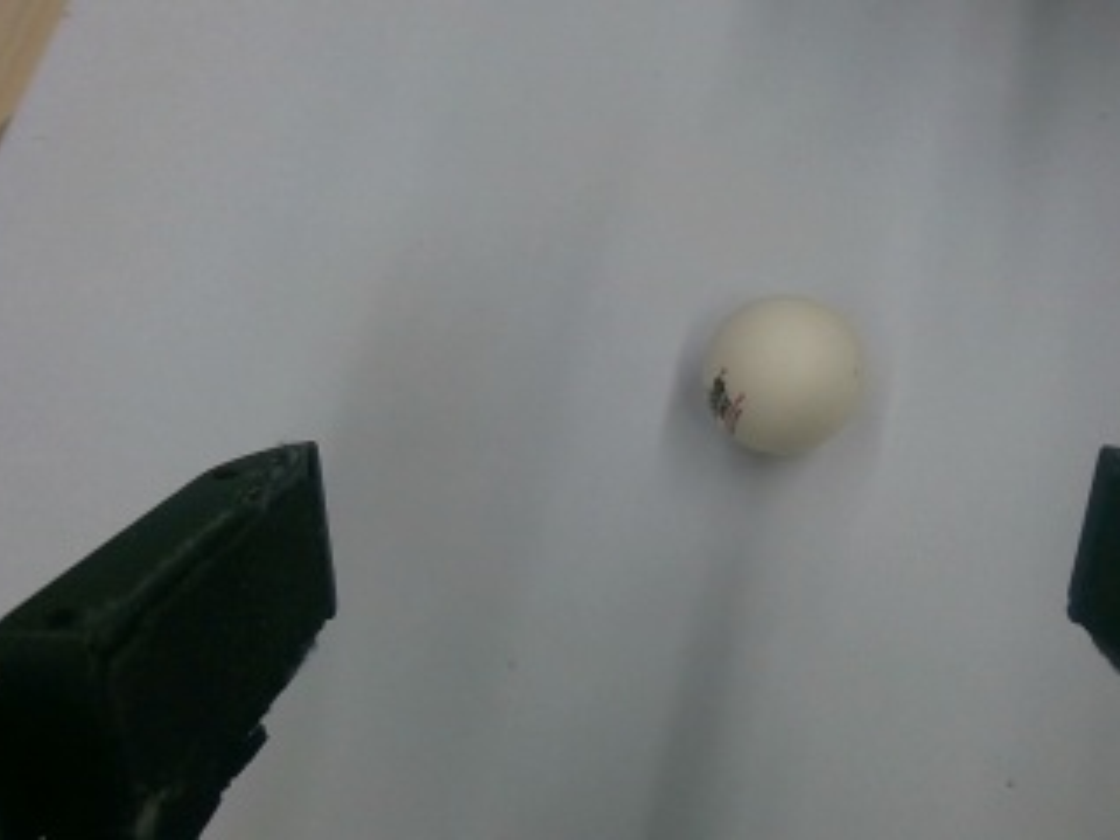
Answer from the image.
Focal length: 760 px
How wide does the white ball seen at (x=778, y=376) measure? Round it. 0.04 m.
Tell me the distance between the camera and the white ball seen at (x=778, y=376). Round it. 0.18 m.
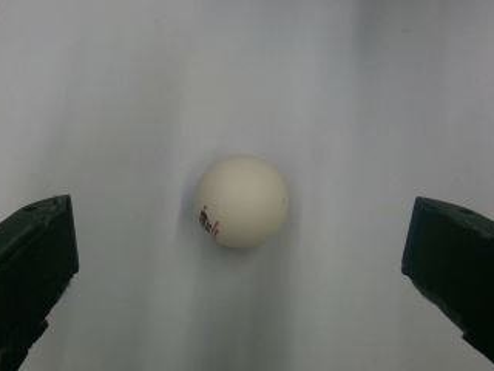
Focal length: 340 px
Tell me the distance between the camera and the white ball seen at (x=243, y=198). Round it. 0.13 m.
